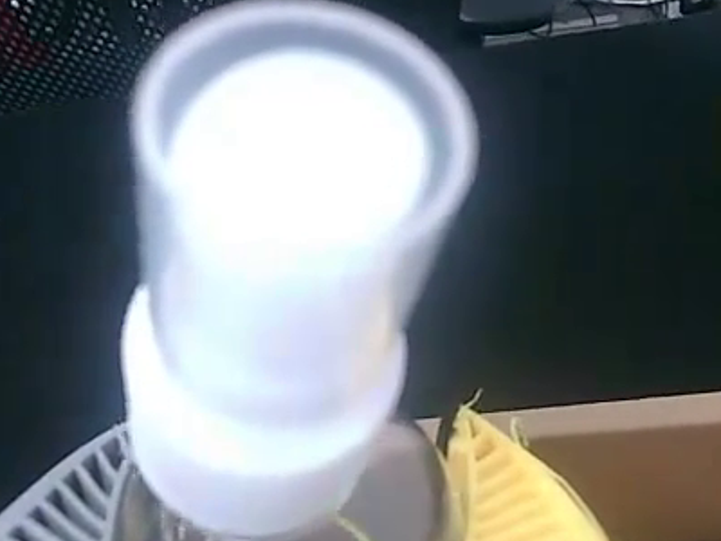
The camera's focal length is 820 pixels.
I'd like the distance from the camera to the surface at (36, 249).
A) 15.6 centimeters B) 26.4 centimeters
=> B
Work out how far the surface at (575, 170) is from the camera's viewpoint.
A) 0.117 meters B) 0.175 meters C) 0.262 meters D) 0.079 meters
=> C
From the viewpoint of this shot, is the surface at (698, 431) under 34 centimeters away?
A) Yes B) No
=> A
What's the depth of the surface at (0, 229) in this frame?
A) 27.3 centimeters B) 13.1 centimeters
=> A
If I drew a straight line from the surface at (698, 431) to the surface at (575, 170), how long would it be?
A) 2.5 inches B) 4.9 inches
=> B
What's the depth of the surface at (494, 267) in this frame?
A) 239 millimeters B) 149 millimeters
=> A
